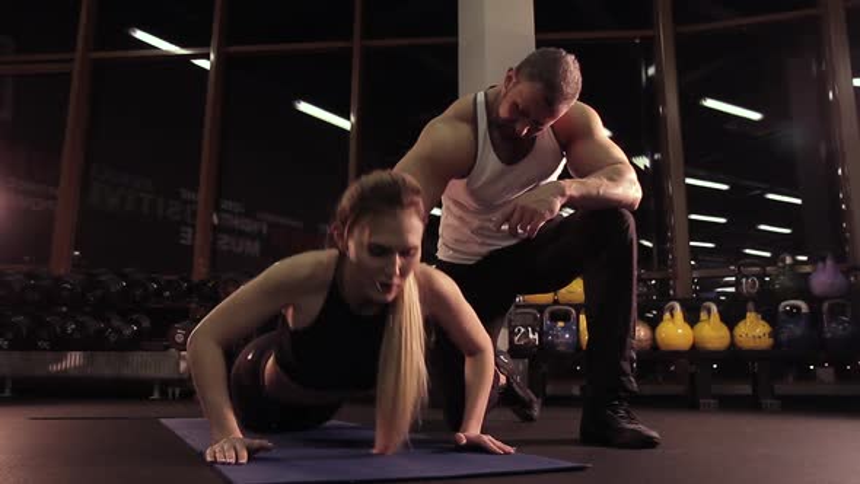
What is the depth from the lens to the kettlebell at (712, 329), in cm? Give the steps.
Edge pixels: (711, 301), (711, 350)
Actual size across the view ≈ 21.9 cm
Size in the image = 350 - 301 = 49 px
Focal length ≈ 660 px
Depth = focal length × actual size / size in the image = 660 × 21.9 / 49 = 295.0 cm
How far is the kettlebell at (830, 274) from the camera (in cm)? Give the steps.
Edge pixels: (828, 256), (828, 298)
Actual size across the view ≈ 18.1 cm
Size in the image = 298 - 256 = 42 px
Depth = focal length × actual size / size in the image = 660 × 18.1 / 42 = 284.4 cm
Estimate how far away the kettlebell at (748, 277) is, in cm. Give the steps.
Edge pixels: (750, 259), (750, 300)
Actual size across the view ≈ 19.0 cm
Size in the image = 300 - 259 = 41 px
Depth = focal length × actual size / size in the image = 660 × 19.0 / 41 = 305.9 cm
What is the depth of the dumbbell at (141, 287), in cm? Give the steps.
Edge pixels: (124, 286), (161, 286)
Actual size across the view ≈ 19.7 cm
Size in the image = 161 - 124 = 37 px
Depth = focal length × actual size / size in the image = 660 × 19.7 / 37 = 351.4 cm
